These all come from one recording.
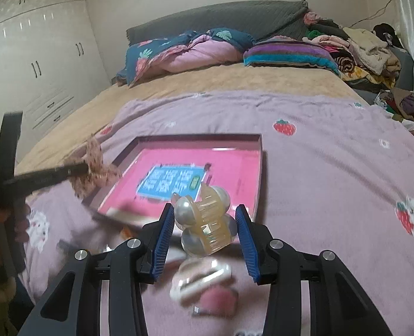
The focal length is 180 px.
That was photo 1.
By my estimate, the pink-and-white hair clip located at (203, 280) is 176 millimetres from the camera.
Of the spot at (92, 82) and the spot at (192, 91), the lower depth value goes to the spot at (192, 91).
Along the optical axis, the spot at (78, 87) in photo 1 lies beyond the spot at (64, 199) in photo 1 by 1549 millimetres.
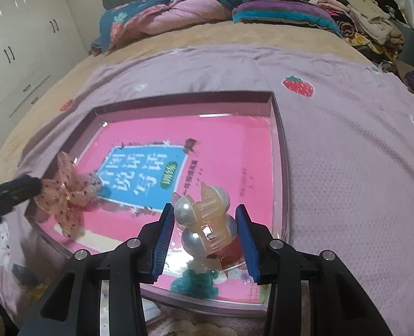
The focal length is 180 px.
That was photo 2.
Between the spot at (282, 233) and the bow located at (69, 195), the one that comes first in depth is the spot at (282, 233).
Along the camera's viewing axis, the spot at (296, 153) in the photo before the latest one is 330 millimetres out.
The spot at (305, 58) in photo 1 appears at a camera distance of 838 millimetres.
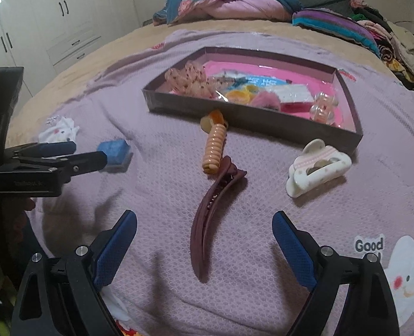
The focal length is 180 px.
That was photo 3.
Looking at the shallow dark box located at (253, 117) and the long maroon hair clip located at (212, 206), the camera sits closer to the long maroon hair clip.
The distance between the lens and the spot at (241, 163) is 188 millimetres.
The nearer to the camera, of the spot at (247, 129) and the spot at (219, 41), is the spot at (247, 129).
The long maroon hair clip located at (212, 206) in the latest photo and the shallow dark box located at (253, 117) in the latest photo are 113 millimetres apart.
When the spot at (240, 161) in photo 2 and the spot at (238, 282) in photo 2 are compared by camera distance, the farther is the spot at (240, 161) in photo 2.
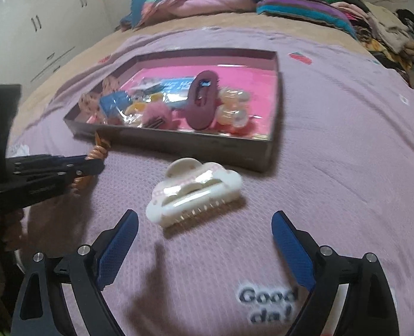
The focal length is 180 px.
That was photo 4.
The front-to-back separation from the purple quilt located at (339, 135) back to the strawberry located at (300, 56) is 137 millimetres.
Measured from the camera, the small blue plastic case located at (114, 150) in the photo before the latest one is 196 millimetres away.
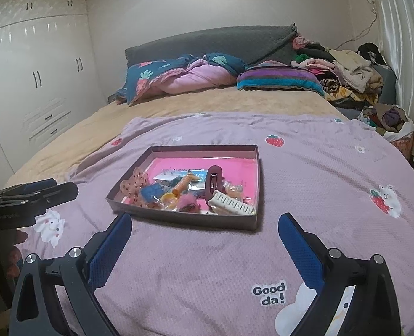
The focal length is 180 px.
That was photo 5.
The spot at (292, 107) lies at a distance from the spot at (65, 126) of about 2600 millimetres.
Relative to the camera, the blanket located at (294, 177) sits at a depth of 369 millimetres.
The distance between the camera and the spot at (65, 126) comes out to 1872 millimetres.
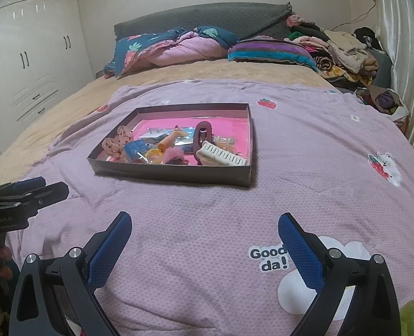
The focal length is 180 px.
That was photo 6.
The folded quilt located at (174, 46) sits 1144 millimetres from the camera.
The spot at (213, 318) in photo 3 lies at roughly 109 millimetres from the camera.
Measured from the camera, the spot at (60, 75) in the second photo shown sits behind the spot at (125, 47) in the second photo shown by 667 millimetres.
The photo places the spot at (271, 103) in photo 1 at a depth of 518 millimetres.
